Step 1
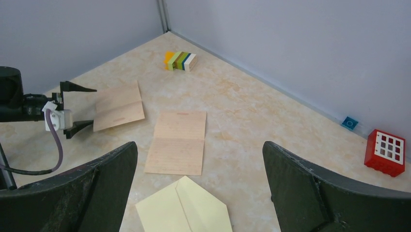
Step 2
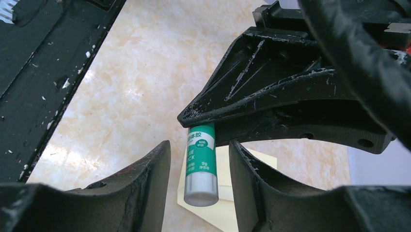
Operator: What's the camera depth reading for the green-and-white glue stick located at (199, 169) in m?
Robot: 0.117 m
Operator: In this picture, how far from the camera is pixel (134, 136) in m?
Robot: 0.335 m
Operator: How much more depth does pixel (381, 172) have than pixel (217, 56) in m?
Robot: 0.082 m
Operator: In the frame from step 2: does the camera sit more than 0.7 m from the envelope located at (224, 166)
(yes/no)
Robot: no
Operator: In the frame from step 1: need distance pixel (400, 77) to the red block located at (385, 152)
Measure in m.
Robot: 0.169 m
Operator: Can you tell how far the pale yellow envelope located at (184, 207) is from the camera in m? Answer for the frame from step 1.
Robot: 0.449 m
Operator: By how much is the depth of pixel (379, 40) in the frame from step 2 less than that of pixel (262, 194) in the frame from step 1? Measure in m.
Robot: 0.360 m
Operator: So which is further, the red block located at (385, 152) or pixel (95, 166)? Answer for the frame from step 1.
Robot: the red block located at (385, 152)
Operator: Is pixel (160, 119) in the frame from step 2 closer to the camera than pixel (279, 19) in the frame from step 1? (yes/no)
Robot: yes
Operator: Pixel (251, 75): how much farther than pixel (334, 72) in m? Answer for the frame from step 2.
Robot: 0.040 m
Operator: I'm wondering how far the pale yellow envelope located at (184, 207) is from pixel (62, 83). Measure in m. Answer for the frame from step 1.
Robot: 0.397 m
